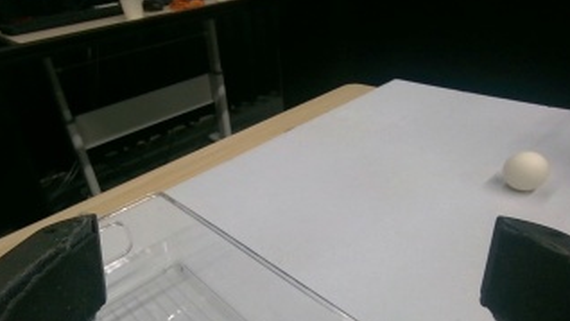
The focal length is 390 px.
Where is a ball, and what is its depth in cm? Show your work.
Location: (526, 171)
Endpoints: (510, 156), (539, 185)
Size in the image = sqrt((539 - 510)^2 + (185 - 156)^2) = 41 px
True size: about 3.9 cm
Depth = focal length * true size / size in the image = 390 * 3.9 / 41 = 37.1 cm
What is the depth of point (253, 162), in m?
0.512
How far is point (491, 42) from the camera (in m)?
0.726
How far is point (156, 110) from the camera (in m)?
2.029
